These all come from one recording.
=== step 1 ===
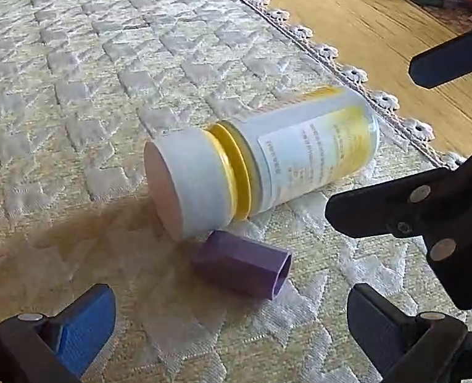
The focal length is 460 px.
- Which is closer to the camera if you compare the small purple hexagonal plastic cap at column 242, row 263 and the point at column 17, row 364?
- Between the small purple hexagonal plastic cap at column 242, row 263 and the point at column 17, row 364, the one more in the foreground is the point at column 17, row 364.
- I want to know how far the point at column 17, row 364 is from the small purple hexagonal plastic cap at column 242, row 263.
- Straight-line distance, the point at column 17, row 364 to the small purple hexagonal plastic cap at column 242, row 263: 11.4 centimeters.
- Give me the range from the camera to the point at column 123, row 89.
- The point at column 123, row 89 is at a depth of 28.7 centimeters.
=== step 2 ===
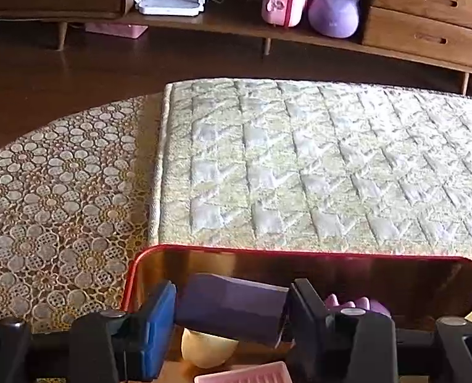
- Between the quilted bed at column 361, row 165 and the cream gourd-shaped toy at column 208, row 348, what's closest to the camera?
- Comparing how far the quilted bed at column 361, row 165 and the cream gourd-shaped toy at column 208, row 348 are from the camera, the nearer is the cream gourd-shaped toy.
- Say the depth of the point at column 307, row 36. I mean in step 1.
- From where the picture was taken, the point at column 307, row 36 is about 35.8 centimeters away.
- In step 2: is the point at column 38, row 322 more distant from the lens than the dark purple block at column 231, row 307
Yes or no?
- yes
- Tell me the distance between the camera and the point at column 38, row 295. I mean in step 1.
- Relative to the camera, the point at column 38, row 295 sits at a depth of 17.8 centimeters.
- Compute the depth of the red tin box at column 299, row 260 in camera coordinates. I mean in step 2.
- Seen from the camera, the red tin box at column 299, row 260 lies at a depth of 21.8 centimeters.
